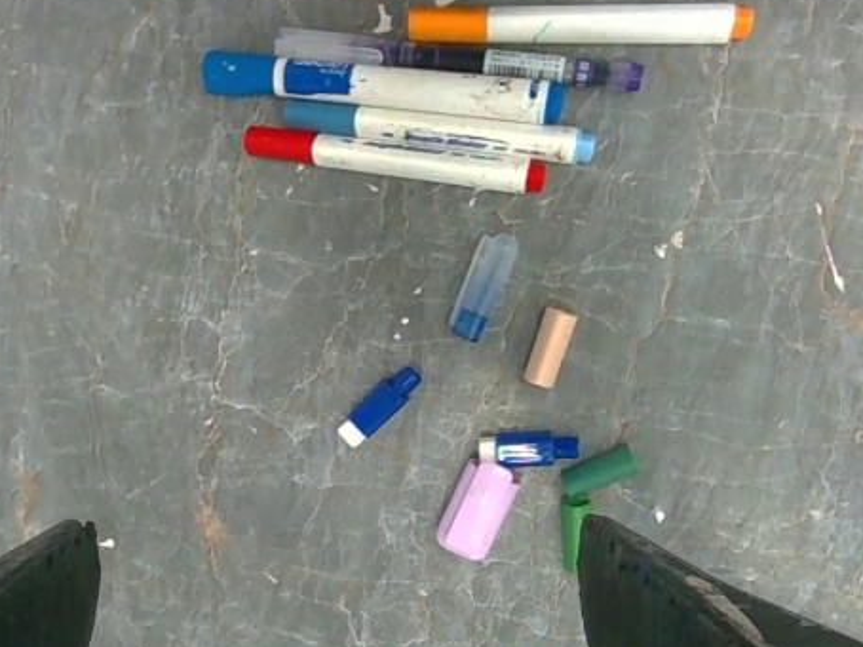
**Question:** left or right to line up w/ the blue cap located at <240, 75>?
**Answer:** left

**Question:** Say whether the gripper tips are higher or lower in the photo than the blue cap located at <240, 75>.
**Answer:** lower

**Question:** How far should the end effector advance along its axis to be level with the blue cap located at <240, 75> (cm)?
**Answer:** 23.6 cm

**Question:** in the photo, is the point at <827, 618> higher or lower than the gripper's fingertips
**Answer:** lower

